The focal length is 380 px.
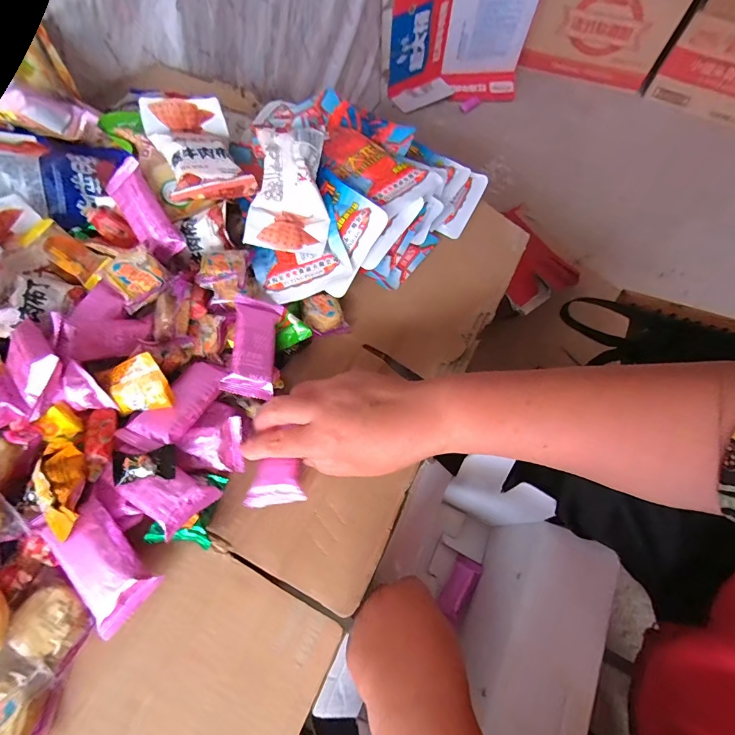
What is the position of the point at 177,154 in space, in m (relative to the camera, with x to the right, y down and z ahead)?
(-0.173, -0.194, 0.347)

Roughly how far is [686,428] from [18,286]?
523mm

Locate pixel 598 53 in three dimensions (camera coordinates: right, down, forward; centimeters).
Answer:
(80.1, -108.7, 131.8)

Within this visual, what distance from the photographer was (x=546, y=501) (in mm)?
424

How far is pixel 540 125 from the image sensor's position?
1.391 m

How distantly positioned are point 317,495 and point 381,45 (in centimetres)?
135.7

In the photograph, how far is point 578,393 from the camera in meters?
0.283

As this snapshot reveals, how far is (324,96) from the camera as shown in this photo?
45.4 centimetres

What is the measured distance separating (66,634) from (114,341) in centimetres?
20.7

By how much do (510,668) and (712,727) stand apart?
0.191m

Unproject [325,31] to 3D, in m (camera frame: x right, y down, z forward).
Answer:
(-0.101, -0.806, 0.913)

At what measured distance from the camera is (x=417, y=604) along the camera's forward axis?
31.1 cm

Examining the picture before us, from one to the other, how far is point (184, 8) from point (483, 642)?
98.3 centimetres

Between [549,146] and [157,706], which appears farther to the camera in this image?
[549,146]

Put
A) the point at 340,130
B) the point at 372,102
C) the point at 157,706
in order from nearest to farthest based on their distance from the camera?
the point at 157,706 < the point at 340,130 < the point at 372,102

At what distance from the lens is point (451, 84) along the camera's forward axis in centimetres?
136.6

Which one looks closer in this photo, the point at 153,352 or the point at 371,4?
the point at 153,352

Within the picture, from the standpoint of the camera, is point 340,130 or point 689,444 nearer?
point 689,444

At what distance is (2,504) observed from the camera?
25.8cm

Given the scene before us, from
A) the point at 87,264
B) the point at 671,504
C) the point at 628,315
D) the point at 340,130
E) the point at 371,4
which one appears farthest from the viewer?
the point at 371,4

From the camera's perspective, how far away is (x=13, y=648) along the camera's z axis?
24.4cm

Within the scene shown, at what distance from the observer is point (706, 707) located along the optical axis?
0.851 ft

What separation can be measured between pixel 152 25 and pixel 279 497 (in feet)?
2.321
